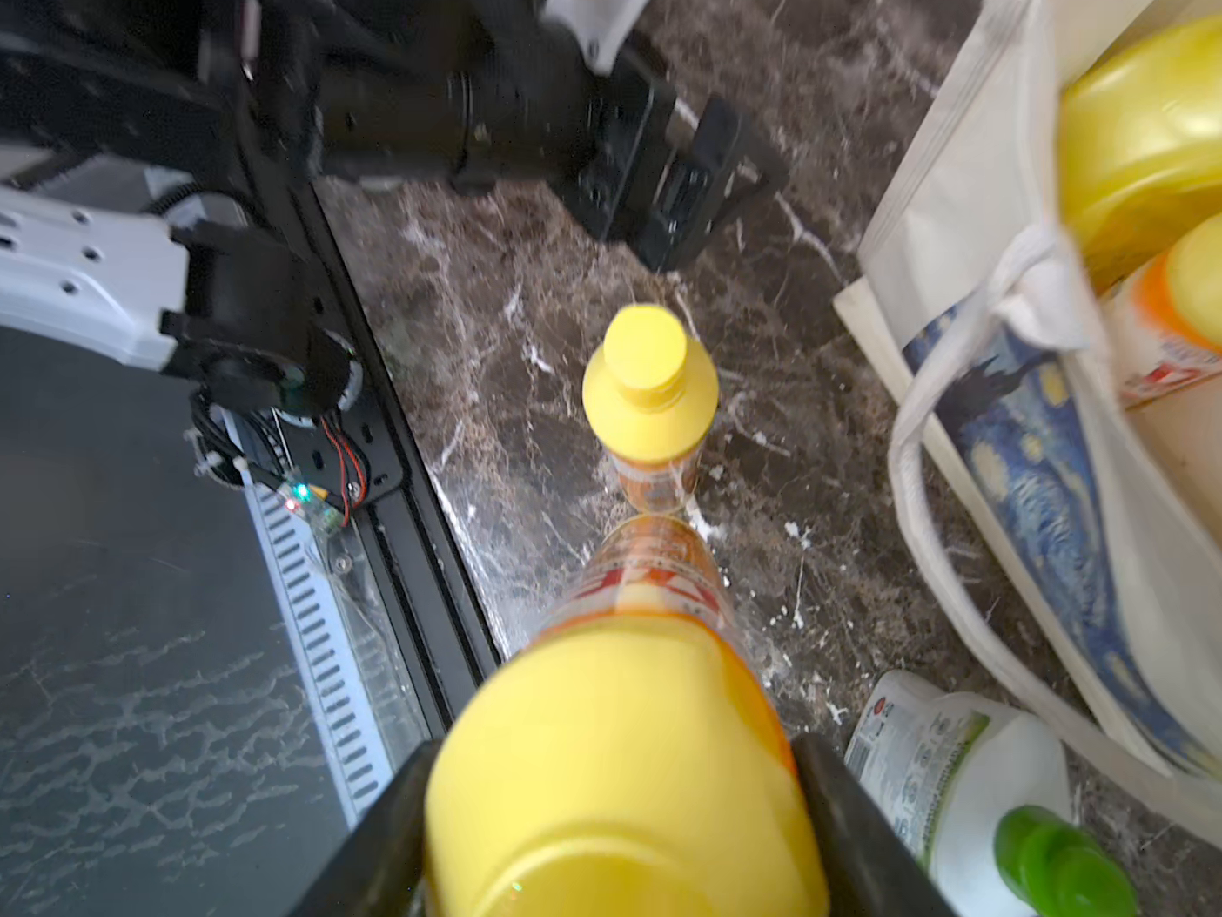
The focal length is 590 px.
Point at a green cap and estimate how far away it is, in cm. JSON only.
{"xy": [1055, 866], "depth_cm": 19.0}
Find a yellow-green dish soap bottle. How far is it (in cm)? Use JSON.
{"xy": [1211, 118], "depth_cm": 21.8}
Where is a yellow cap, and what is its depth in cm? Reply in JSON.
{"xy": [649, 383], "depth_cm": 18.9}
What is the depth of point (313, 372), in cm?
41.3
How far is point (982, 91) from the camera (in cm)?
21.8
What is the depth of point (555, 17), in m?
0.220
